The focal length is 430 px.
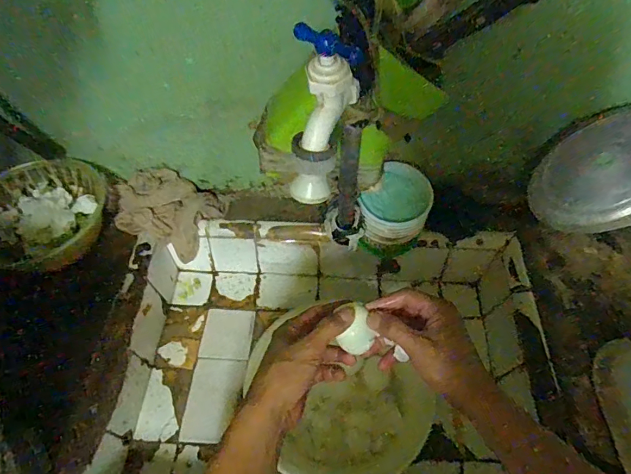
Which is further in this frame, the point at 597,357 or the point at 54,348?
the point at 597,357

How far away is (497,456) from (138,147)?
683 millimetres

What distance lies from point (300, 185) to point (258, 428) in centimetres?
21.0

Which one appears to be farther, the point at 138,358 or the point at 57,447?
the point at 138,358

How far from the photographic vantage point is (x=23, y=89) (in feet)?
1.998

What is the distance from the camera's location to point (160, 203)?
710 millimetres

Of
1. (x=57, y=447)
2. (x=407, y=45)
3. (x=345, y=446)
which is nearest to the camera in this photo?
(x=407, y=45)

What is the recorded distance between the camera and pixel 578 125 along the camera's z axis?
0.658 metres

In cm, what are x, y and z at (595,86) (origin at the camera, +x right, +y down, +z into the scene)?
(40.2, -21.6, 61.6)

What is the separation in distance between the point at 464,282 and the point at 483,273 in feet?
0.121

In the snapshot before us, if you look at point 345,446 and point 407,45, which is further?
point 345,446

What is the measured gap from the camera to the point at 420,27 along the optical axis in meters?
0.423

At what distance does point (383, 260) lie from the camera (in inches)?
30.49

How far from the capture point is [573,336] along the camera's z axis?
63.5cm

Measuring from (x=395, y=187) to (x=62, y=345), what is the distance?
511mm

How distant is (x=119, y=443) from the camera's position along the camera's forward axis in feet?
1.919

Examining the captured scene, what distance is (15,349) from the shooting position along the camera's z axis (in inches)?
20.41

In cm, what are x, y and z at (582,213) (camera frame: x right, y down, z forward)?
(44.7, -3.9, 71.7)

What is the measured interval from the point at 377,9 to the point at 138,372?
23.04 inches

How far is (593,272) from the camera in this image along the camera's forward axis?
68.0 cm

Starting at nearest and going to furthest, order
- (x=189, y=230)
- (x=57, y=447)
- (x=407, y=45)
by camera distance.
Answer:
(x=407, y=45) → (x=57, y=447) → (x=189, y=230)

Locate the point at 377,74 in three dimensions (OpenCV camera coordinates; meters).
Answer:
(0.059, -0.154, 0.406)

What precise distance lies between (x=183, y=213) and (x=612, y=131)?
0.671m
